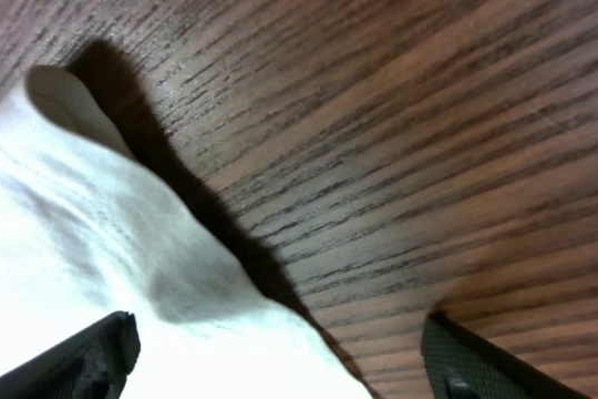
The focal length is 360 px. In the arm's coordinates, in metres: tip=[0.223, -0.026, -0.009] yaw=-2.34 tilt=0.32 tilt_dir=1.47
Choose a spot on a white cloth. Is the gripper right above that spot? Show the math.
White cloth: at (69, 242)
Where the gripper would land: (289, 301)
Error right in the image: about -0.060 m
Error up in the image: about 0.017 m
Image right, in the arm's axes = (cos(yaw), sin(yaw)) = (cos(-2.34), sin(-2.34)) = (-0.696, -0.718)
Image up, in the arm's axes = (-sin(yaw), cos(yaw)) = (0.718, -0.696)
Move = error right * image right + error up * image up = -0.060 * (-0.696, -0.718) + 0.017 * (0.718, -0.696) = (0.054, 0.031) m
Goal = tip + move = (0.223, -0.026) + (0.054, 0.031) = (0.277, 0.005) m
Length of the move = sqrt(0.054^2 + 0.031^2) = 0.062 m
Lined up (within 0.02 m)? 0.062 >= 0.02, so no
